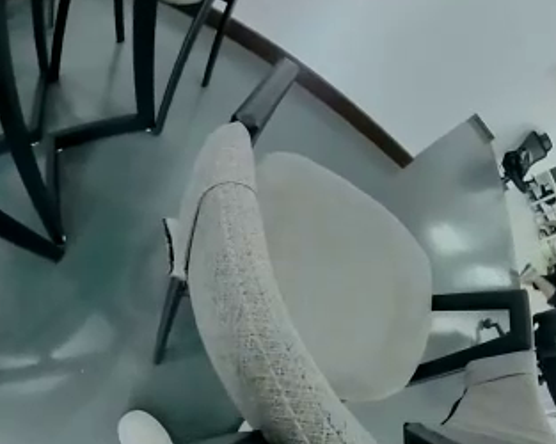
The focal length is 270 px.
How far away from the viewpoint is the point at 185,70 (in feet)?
3.539

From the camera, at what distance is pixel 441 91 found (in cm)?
113.3

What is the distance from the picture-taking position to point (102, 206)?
705mm

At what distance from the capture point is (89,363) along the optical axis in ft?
1.695

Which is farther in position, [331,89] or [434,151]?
[434,151]

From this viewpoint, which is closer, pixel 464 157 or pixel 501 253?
pixel 501 253

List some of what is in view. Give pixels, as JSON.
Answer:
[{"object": "backrest", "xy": [290, 352]}]

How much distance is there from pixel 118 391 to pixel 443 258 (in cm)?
159.1

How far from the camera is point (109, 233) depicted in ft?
2.232

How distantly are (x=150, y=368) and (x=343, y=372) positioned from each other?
1.612ft

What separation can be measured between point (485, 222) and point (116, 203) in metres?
2.554

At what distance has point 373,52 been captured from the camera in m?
1.142

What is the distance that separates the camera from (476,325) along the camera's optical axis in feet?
4.101

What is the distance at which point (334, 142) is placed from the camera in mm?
1295

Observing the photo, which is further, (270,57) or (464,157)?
(464,157)

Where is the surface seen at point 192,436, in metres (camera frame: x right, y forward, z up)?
(-0.233, 0.515, -0.498)

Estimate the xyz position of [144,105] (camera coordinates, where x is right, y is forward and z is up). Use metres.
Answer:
(-0.389, 0.780, 0.350)

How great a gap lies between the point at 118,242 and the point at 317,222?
58.0cm
